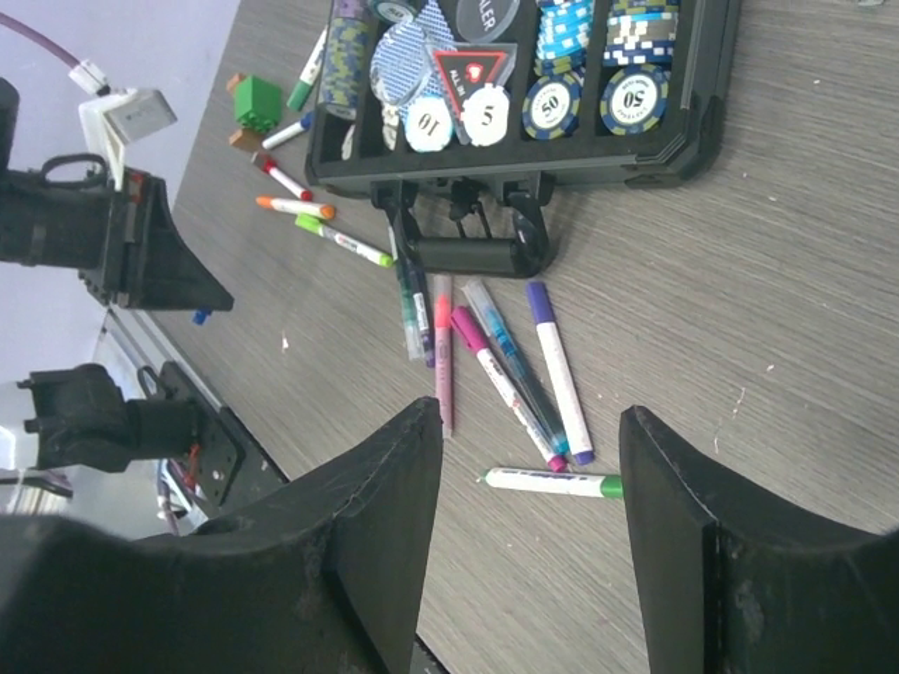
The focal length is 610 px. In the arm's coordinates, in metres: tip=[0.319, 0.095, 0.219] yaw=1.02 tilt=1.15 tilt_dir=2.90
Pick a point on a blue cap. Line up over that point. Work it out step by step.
Blue cap: at (537, 291)
Spot straight below the gripper: (753, 437)
Error right in the image ≈ -0.131 m
Error up in the image ≈ 0.097 m
Image right, in the arm's axes = (cos(yaw), sin(yaw)) = (cos(1.02), sin(1.02)) = (0.523, 0.852)
Image up, in the arm's axes = (-sin(yaw), cos(yaw)) = (-0.852, 0.523)
Move = error right × image right + error up × image up = -0.131 × (0.523, 0.852) + 0.097 × (-0.852, 0.523) = (-0.151, -0.061) m
Goal = tip + move = (0.319, 0.095) + (-0.151, -0.061) = (0.168, 0.034) m
Distance to move = √((-0.151)² + (-0.061)²) = 0.163 m
Already lined up (within 0.02 m)? 0.163 ≥ 0.02, so no
